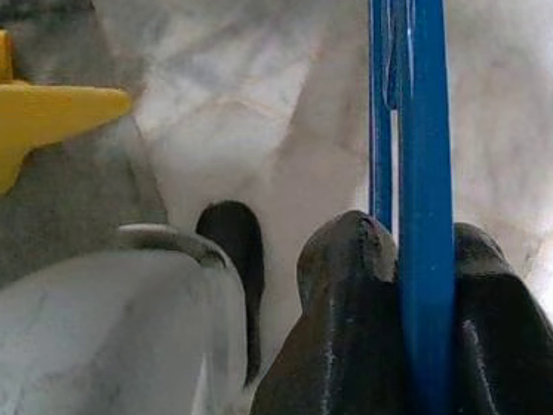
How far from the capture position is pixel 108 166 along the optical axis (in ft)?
2.15

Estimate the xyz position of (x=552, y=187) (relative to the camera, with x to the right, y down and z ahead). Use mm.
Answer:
(305, -23, 637)

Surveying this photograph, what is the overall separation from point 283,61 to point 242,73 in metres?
0.04

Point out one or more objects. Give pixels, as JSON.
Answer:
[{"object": "blue plastic hanger", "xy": [411, 101]}]

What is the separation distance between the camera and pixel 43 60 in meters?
0.65

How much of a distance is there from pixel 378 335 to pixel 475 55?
24.92 inches

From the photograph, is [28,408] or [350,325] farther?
[28,408]

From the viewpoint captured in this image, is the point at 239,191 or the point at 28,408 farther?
the point at 239,191

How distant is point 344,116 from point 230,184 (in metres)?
0.14

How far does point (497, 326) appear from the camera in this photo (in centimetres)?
6.0

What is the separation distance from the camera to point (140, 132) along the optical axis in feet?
2.14

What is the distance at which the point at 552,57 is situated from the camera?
2.075 ft

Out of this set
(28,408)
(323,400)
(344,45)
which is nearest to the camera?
(323,400)

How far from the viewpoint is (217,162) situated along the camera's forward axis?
657mm

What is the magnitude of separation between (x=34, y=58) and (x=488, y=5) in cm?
47.4

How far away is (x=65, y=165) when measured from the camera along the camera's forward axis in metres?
0.66

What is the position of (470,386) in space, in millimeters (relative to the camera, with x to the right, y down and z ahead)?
(19, 18, 58)

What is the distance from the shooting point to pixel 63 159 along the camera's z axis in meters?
0.66
